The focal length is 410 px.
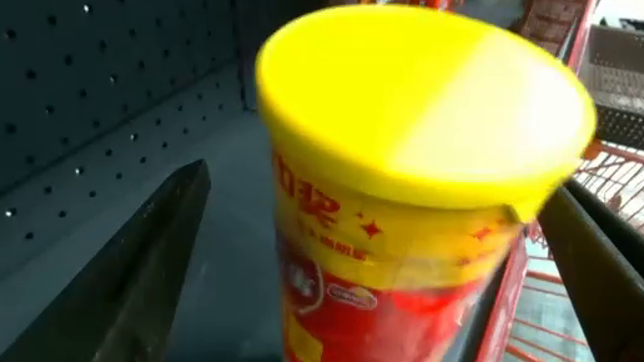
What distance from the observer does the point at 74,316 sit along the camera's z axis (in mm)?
72

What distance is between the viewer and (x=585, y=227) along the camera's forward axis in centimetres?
9.4

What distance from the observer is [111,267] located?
0.08 m

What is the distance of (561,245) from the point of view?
0.343 feet

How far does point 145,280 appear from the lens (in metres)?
0.08

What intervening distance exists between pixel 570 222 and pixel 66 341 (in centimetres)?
11.3

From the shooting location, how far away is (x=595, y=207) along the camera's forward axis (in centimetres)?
9.9

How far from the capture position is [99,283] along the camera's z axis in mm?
79

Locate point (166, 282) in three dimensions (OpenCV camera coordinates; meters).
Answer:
(-0.036, 0.024, 0.094)

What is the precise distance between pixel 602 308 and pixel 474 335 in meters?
0.20

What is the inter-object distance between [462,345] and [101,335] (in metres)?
0.25

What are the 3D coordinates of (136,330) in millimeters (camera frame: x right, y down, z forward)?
(-36, 29, 79)

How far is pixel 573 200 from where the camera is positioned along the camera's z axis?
0.10 meters

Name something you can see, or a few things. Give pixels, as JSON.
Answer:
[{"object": "yellow lid", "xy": [417, 192]}]
